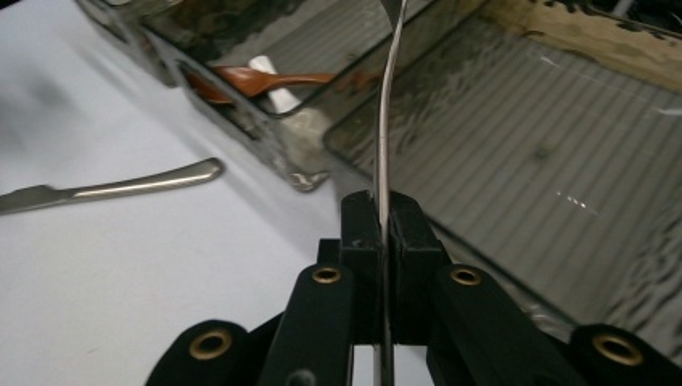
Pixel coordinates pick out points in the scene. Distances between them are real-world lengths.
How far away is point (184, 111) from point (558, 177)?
292 mm

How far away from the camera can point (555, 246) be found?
206mm

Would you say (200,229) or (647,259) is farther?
(200,229)

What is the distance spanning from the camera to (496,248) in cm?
20.9

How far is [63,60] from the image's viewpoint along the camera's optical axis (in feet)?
1.165

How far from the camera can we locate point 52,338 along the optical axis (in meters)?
0.205

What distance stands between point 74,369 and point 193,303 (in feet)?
0.234

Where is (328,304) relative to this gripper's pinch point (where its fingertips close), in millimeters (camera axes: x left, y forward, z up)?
(11, -51, -11)

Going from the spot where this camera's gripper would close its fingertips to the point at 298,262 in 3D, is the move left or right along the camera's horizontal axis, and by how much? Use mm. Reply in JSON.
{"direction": "left", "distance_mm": 35}

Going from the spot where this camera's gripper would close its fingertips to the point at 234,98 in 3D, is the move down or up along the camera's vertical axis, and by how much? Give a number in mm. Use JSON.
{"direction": "up", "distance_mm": 63}

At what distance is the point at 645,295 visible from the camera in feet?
0.530

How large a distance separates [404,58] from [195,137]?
172 mm

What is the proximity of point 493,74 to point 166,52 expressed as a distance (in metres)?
0.247

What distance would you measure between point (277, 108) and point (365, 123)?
116 mm

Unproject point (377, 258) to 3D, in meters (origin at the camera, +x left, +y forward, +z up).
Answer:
(-0.008, 0.074, -0.014)

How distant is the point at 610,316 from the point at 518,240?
0.186ft

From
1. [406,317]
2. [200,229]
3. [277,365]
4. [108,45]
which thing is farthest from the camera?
[108,45]

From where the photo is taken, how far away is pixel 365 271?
7.5 centimetres

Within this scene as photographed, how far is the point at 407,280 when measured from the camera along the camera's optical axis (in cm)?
7.4

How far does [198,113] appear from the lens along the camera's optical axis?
0.293 metres

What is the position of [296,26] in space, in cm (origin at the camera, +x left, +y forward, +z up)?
(4.2, 34.1, 16.4)

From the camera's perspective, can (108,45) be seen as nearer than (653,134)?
No

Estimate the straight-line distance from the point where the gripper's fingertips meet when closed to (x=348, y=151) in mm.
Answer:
77

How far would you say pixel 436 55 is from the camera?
0.678ft

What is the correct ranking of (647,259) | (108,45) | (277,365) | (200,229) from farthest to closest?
(108,45) → (200,229) → (647,259) → (277,365)

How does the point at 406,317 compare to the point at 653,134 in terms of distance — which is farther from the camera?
the point at 653,134

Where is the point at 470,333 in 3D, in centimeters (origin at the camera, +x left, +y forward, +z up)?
(-2.1, 5.5, -2.2)
